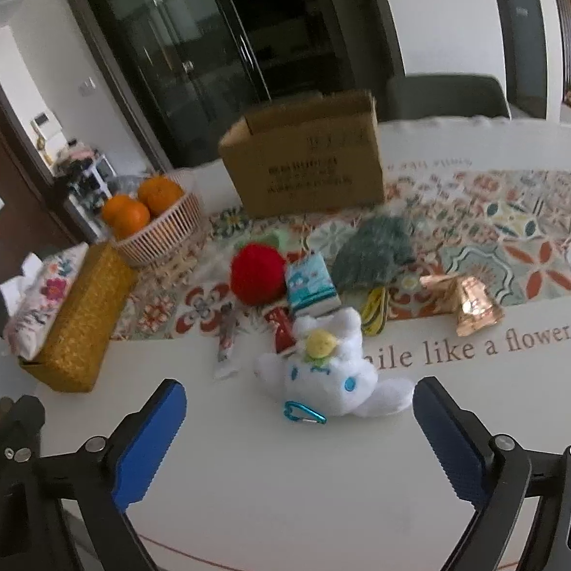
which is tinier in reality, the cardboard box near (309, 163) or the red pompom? the red pompom
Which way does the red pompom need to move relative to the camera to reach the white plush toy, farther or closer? closer
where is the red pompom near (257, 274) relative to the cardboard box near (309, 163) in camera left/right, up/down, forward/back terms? left 6.3 centimetres, down 16.2 centimetres, back 4.8 centimetres
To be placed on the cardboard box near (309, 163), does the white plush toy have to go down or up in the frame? up
